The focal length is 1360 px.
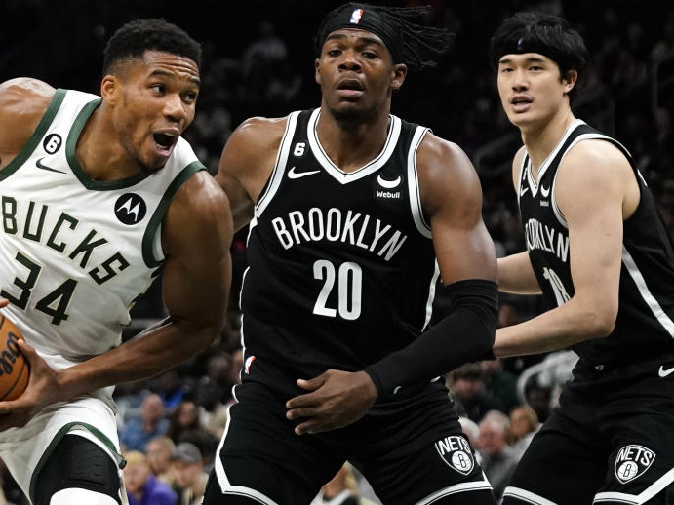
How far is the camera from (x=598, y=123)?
15237 mm

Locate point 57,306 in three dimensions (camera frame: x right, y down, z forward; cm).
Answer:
(-96, 18, 462)

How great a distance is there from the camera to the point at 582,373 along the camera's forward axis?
4.93 metres

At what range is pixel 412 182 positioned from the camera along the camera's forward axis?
458 cm

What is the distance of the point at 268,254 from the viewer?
4687 millimetres

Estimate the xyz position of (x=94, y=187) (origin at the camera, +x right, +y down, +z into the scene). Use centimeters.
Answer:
(-82, -22, 455)

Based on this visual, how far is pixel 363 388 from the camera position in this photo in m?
4.14

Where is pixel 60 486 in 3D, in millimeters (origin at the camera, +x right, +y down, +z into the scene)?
(-886, 753, 4344)

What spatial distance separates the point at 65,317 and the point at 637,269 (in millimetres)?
1989

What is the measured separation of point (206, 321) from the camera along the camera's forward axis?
4.68 m

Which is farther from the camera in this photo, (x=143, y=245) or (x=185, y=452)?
(x=185, y=452)

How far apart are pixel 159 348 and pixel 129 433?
23.4 ft

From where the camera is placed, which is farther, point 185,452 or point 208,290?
point 185,452

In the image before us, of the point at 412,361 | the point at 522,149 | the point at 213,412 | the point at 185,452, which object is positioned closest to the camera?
the point at 412,361

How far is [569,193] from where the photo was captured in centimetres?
472

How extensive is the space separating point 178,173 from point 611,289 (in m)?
1.50

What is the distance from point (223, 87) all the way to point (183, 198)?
563 inches

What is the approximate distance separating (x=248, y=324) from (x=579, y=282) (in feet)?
3.75

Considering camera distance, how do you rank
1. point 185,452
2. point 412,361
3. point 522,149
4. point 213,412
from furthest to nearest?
point 213,412 > point 185,452 > point 522,149 > point 412,361

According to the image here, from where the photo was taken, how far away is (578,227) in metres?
4.66

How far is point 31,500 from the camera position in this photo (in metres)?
4.59

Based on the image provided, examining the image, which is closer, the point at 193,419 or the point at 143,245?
the point at 143,245

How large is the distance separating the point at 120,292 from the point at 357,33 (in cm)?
120
